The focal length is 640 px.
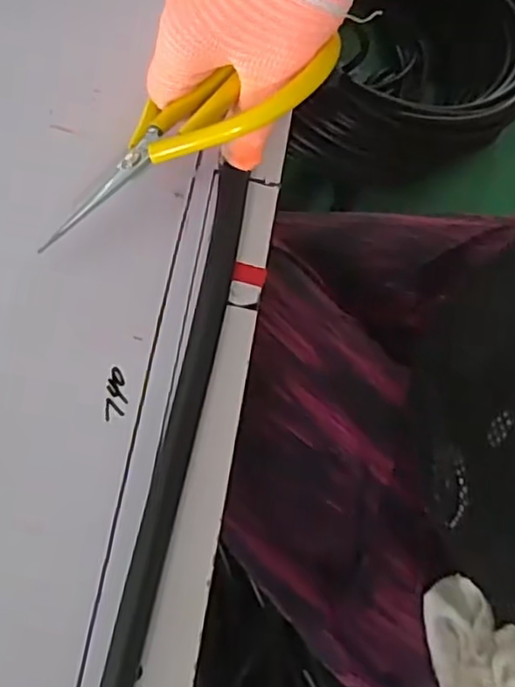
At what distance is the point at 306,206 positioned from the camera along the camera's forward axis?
1144mm

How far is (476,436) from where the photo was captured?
0.365m

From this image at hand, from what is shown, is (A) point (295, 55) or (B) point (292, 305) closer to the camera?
(A) point (295, 55)

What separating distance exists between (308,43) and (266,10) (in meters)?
0.024

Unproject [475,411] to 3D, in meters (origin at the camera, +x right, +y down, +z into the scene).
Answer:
(0.107, 0.028, 0.371)

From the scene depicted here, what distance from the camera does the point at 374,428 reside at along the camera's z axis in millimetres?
396

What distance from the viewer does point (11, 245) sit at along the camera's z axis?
0.560 m

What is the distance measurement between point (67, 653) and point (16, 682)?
0.113 ft

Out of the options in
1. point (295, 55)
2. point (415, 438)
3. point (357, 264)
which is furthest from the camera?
point (357, 264)

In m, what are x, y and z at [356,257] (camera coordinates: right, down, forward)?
(0.066, -0.065, 0.466)

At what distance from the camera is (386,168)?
109.9 centimetres

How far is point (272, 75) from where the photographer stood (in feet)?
0.890

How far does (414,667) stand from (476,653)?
0.032 m

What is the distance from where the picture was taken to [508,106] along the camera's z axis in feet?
3.452

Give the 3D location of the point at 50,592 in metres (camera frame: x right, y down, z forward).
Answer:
(-0.144, 0.161, 0.457)

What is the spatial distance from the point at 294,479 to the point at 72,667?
182mm

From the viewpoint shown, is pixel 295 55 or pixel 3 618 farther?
pixel 3 618

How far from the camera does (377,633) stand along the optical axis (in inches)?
14.86

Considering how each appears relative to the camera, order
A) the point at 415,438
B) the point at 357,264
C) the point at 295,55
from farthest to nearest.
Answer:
the point at 357,264, the point at 415,438, the point at 295,55

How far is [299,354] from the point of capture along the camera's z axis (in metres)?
0.395

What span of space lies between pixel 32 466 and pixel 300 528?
0.229 meters

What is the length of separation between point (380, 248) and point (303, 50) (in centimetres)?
22.1
